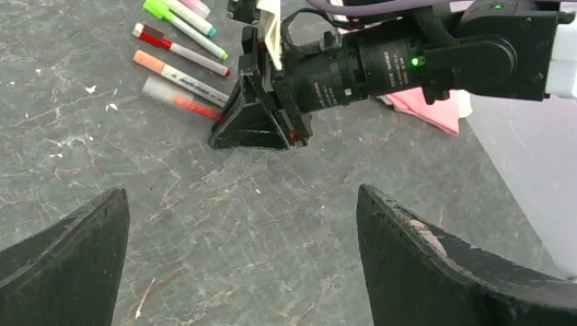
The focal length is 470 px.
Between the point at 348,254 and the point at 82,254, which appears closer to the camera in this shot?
the point at 82,254

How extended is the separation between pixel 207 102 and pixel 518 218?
51.1 cm

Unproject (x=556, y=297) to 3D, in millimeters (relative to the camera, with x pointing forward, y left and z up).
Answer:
(70, -37, -19)

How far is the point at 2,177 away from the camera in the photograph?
1.090ft

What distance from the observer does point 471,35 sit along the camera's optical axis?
32.7cm

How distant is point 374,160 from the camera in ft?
1.967

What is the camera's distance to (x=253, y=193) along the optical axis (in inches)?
18.25

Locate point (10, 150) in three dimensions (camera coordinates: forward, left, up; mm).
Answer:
(344, 213, 9)

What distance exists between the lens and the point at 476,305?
0.075 meters

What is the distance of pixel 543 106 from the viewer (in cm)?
74.8

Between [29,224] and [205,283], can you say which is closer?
[29,224]

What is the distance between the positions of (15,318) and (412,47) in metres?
0.328

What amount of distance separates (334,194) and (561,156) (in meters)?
0.418

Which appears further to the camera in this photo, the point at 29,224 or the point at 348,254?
the point at 348,254

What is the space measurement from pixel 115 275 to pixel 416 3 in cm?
27.9

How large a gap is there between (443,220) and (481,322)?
575mm

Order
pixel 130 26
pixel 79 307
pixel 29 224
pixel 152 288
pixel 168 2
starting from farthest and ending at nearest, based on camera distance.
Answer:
pixel 168 2
pixel 130 26
pixel 152 288
pixel 29 224
pixel 79 307

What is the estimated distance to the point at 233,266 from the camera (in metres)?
0.412

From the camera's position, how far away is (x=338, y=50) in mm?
371

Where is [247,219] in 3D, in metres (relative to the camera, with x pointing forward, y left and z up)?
(0.443, 0.039, -0.052)

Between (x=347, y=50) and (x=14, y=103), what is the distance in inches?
10.63

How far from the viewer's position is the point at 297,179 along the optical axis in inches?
19.92

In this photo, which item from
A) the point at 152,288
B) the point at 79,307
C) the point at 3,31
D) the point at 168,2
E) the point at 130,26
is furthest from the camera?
the point at 168,2
